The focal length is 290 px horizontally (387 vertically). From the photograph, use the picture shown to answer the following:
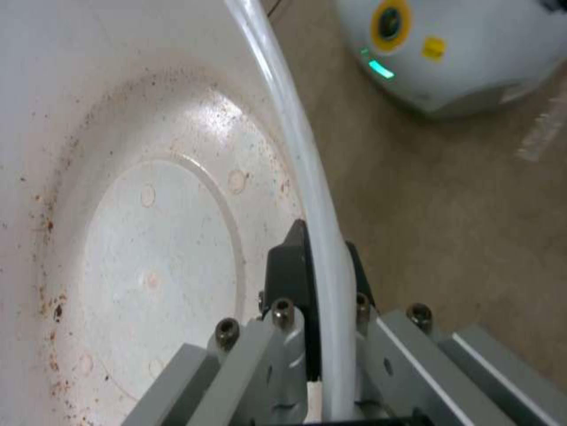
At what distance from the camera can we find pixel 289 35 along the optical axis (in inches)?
38.42

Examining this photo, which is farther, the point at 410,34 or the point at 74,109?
the point at 410,34

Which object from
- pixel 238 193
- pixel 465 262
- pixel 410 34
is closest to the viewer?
pixel 238 193

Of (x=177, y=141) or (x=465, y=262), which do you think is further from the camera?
(x=465, y=262)

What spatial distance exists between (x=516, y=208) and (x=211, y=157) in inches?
31.92

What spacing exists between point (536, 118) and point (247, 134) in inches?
32.17

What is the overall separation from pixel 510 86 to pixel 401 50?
0.714 ft

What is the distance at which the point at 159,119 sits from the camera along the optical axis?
7.31 inches

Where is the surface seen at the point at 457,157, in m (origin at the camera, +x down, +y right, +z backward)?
(-0.118, 0.462, -0.761)

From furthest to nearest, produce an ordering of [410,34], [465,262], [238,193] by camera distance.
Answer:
1. [465,262]
2. [410,34]
3. [238,193]

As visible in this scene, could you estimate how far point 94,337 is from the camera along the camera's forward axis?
19.0 cm

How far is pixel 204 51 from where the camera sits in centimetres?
15.8

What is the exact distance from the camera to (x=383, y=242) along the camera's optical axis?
2.851 feet

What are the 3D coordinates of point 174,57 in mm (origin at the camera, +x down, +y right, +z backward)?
(-70, -64, -169)

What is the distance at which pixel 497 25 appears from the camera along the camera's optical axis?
51.3cm

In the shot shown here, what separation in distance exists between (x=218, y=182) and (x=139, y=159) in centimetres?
5.9

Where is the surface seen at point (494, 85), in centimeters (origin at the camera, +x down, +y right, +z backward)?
(-19.5, 41.9, -56.6)

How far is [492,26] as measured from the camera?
0.517m

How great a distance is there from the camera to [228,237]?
6.82 inches

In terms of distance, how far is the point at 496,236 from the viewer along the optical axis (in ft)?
2.384

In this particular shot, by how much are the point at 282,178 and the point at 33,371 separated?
0.596 ft

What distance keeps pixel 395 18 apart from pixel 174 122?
1.852 ft

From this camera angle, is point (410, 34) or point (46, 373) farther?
point (410, 34)
